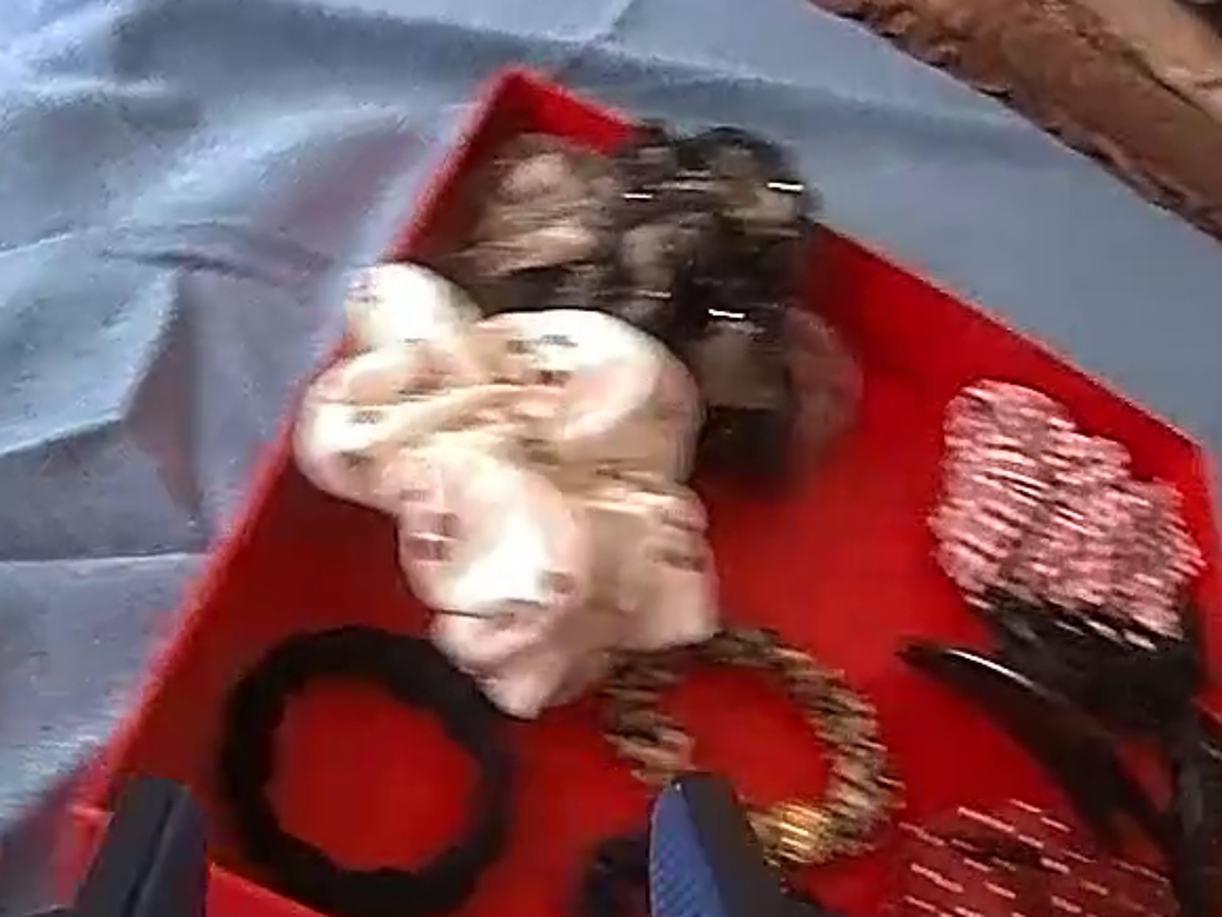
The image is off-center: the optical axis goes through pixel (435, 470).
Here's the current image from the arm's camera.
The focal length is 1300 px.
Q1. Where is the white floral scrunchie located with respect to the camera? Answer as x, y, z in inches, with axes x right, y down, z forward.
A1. (0.6, -0.1, 8.7)

